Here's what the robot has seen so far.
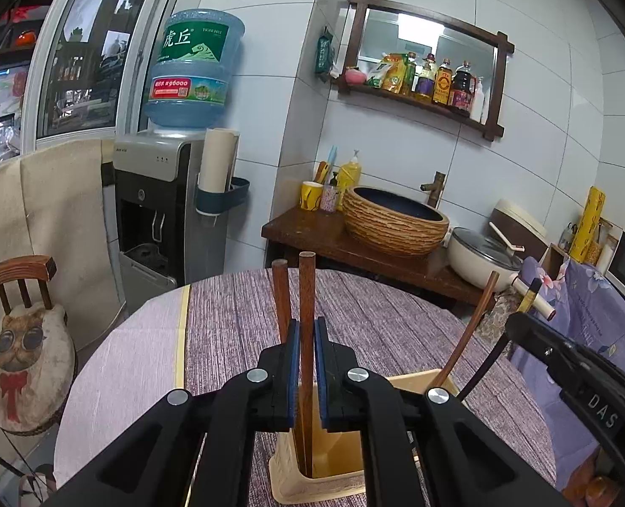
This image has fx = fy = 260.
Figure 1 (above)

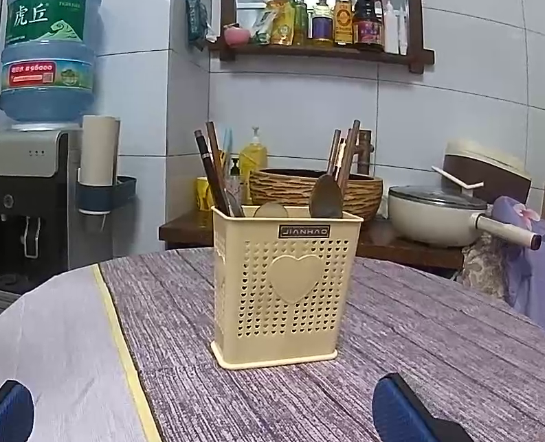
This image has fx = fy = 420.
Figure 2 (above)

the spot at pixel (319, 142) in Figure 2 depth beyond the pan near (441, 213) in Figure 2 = 46 centimeters
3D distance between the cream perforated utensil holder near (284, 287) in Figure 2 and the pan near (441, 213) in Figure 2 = 71 centimeters
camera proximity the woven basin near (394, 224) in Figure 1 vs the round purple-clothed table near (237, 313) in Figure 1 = the round purple-clothed table
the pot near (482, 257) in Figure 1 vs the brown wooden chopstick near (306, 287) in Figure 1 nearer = the brown wooden chopstick
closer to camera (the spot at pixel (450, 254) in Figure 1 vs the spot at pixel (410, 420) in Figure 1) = the spot at pixel (410, 420) in Figure 1
